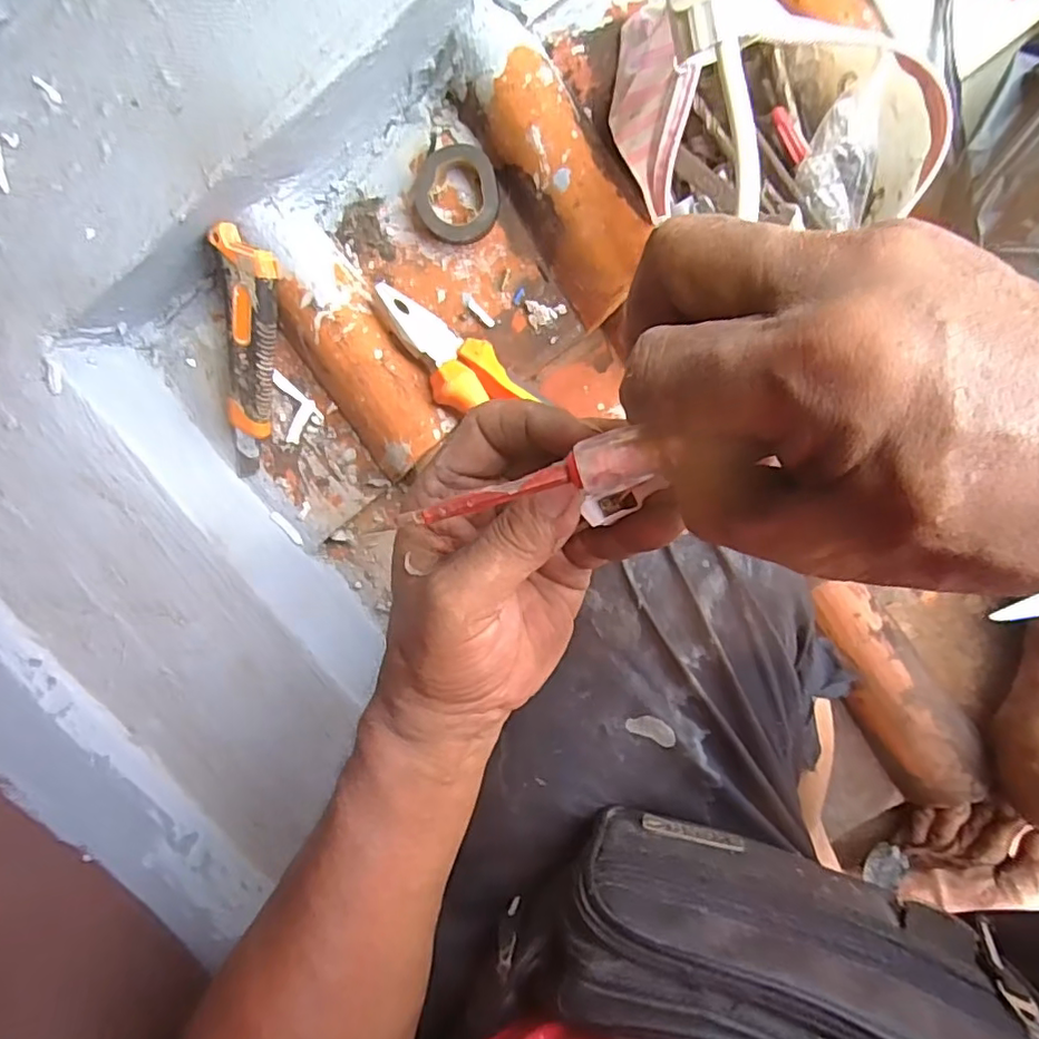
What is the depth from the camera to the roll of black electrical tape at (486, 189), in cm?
41.6
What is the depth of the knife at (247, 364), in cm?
42.7
